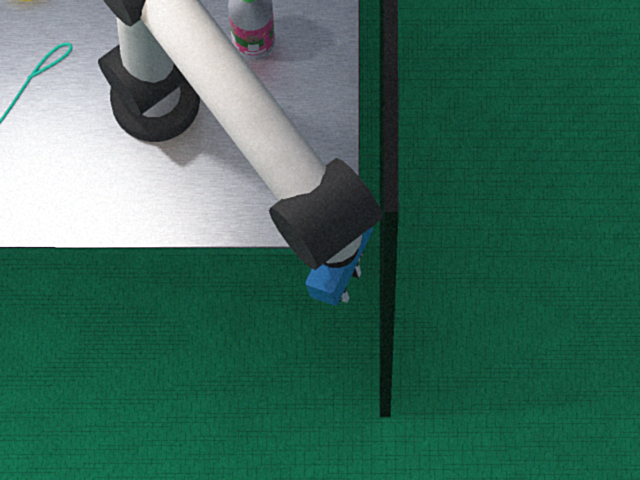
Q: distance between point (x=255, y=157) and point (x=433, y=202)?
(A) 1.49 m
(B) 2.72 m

A

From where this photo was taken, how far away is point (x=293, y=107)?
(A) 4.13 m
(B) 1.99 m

A

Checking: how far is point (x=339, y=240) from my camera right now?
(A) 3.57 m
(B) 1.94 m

A

